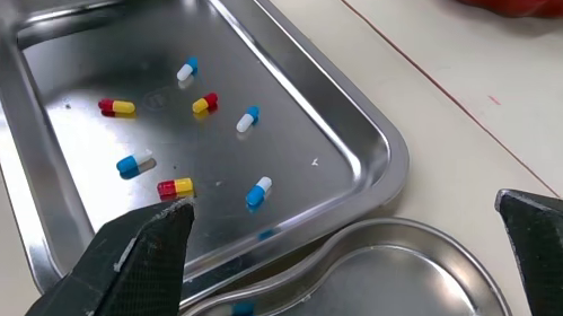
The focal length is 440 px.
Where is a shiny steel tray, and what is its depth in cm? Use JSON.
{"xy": [63, 41], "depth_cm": 33.0}
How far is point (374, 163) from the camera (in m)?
0.267
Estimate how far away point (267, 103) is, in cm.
30.9
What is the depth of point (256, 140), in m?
0.286
